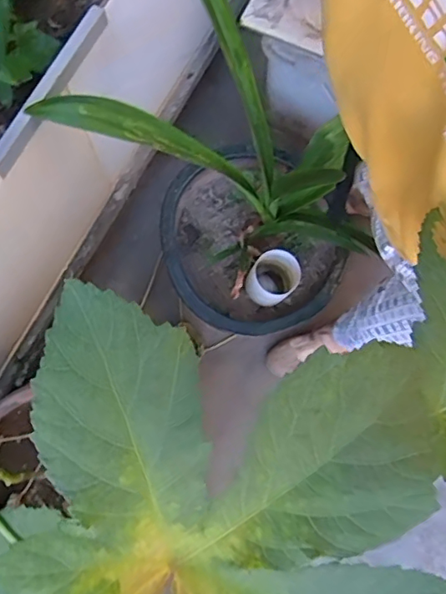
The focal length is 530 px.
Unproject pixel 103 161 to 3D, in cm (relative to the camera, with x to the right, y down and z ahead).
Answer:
(-26.2, -29.6, 116.1)

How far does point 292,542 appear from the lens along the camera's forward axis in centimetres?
21.3

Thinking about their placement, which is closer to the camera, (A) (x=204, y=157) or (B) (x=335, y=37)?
(B) (x=335, y=37)

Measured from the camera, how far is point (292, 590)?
21.5cm

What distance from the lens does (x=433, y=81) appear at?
28.3 cm

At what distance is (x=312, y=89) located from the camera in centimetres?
128.0

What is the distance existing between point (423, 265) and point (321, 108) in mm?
1159

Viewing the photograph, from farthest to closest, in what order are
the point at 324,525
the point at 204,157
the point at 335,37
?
the point at 204,157
the point at 335,37
the point at 324,525

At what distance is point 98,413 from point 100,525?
0.142ft

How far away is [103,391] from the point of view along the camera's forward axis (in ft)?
0.637

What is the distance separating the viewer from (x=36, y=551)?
192mm

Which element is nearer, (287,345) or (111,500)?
(111,500)

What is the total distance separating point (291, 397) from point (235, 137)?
1.559m

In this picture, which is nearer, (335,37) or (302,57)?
(335,37)

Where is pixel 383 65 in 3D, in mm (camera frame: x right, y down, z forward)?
(93, -135, 313)

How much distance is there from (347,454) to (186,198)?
3.652 ft

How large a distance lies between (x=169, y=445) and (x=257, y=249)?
3.310ft

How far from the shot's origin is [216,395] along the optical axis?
4.206 feet

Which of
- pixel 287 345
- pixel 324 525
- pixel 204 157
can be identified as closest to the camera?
pixel 324 525

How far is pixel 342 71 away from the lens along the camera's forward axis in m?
0.358

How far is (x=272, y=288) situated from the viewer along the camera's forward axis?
1198 millimetres

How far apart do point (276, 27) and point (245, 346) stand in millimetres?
725

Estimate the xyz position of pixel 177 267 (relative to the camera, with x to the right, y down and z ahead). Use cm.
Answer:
(-10.6, -6.9, 123.5)
